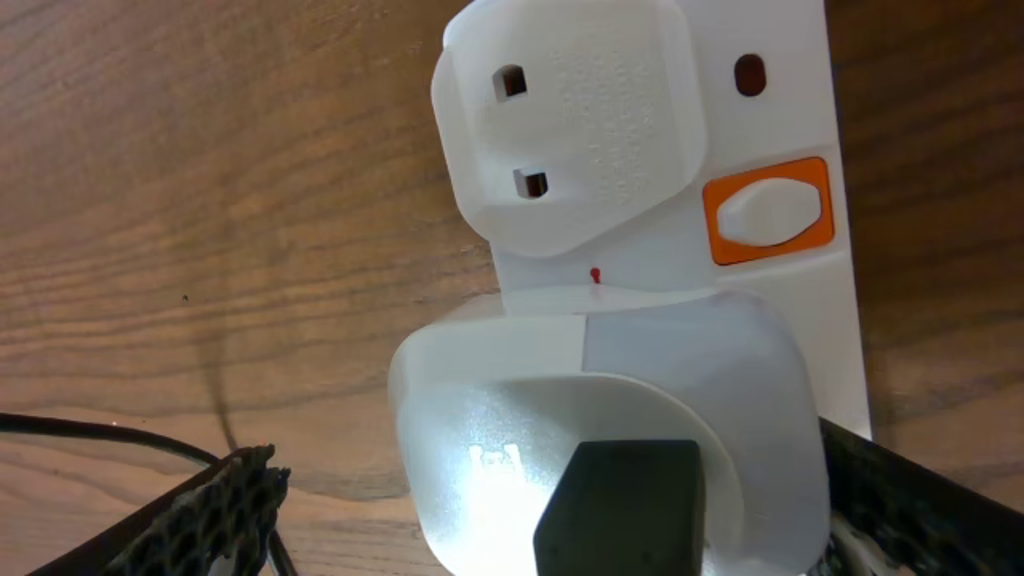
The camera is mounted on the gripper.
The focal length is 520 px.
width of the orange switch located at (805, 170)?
About 0.021 metres.
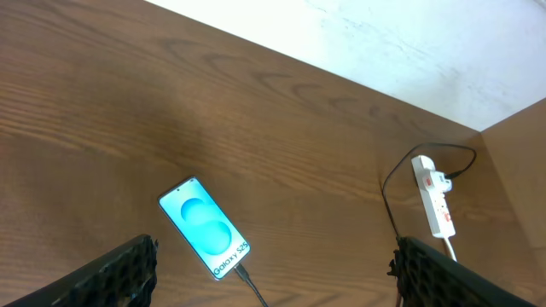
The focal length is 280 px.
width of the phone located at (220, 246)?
About 0.064 metres.
